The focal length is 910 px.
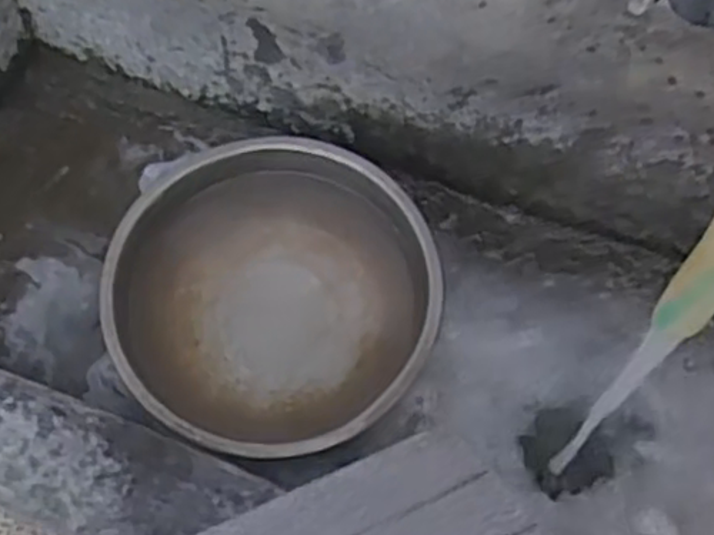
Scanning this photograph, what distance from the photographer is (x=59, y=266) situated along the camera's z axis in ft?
2.52

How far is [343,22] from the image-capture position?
0.68 meters

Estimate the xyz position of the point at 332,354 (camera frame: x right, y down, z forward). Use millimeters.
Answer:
(-21, 70, 732)

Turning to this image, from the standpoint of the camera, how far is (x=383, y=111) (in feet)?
2.42

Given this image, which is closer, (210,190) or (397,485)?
(397,485)

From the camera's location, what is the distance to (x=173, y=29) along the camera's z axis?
29.58 inches

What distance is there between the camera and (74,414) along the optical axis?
0.55 metres

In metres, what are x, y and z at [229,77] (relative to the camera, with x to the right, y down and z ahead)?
(-0.108, -0.160, 0.771)

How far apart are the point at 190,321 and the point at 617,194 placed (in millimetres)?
351

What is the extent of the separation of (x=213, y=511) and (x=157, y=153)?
1.276 feet

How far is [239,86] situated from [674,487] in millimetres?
469

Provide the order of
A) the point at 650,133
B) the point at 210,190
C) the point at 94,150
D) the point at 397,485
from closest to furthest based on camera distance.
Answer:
the point at 397,485 → the point at 650,133 → the point at 210,190 → the point at 94,150

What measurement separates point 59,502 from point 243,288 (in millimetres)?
266

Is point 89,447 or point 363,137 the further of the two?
point 363,137

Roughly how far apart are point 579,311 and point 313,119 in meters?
0.27

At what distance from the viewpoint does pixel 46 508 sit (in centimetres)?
52.4

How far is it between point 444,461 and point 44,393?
252mm

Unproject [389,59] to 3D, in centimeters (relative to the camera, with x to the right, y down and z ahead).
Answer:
(2.3, -15.5, 69.3)

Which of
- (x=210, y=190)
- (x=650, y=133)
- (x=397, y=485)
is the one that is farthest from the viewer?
(x=210, y=190)

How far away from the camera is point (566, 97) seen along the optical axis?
66.8 cm

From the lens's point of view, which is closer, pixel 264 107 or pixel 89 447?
pixel 89 447

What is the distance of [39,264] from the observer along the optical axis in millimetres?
769

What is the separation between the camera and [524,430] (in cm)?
72.0
